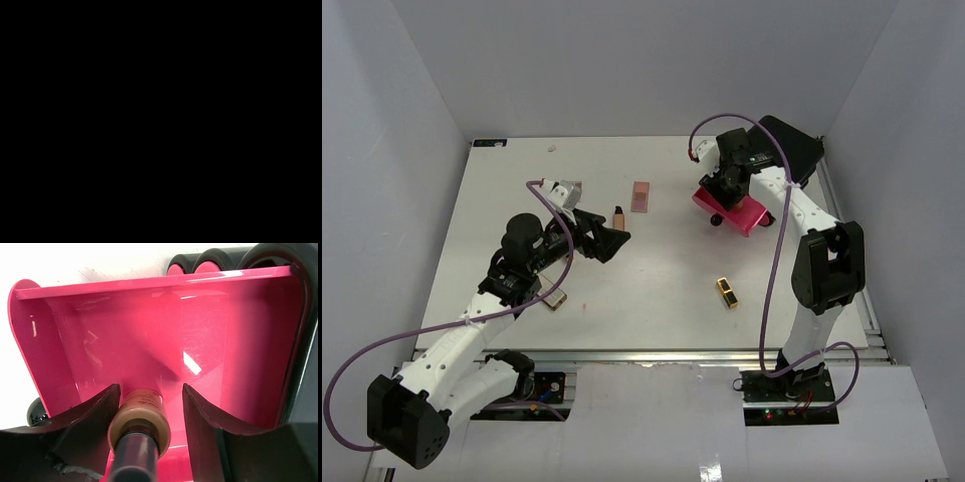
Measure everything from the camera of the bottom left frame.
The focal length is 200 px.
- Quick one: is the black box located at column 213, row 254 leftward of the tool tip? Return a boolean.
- False
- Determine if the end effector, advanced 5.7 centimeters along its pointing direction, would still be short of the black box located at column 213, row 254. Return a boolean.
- True
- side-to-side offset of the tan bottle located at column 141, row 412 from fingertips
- Left: 0.3 centimeters
